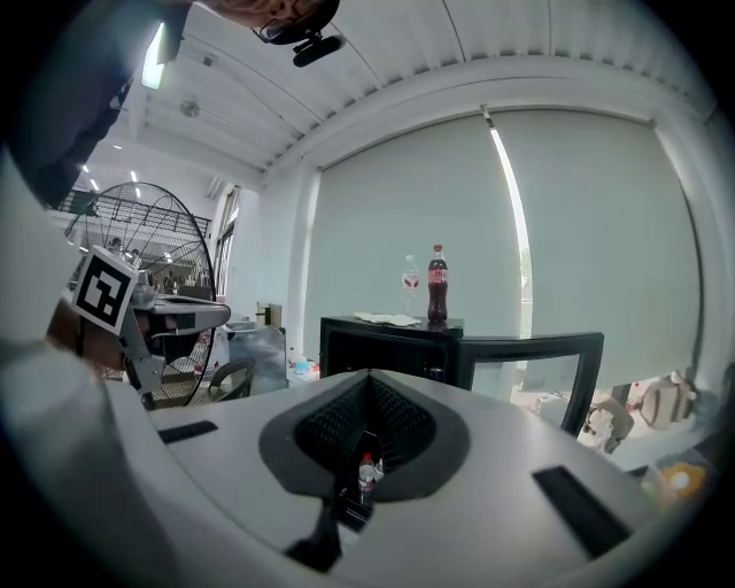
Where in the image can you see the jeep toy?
The camera can't see the jeep toy from here.
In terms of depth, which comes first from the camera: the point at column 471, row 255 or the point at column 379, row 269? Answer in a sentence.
Between the point at column 471, row 255 and the point at column 379, row 269, the one closer to the camera is the point at column 471, row 255.
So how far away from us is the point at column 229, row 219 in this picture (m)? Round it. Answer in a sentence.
Relative to the camera, the point at column 229, row 219 sits at a depth of 4.7 m.
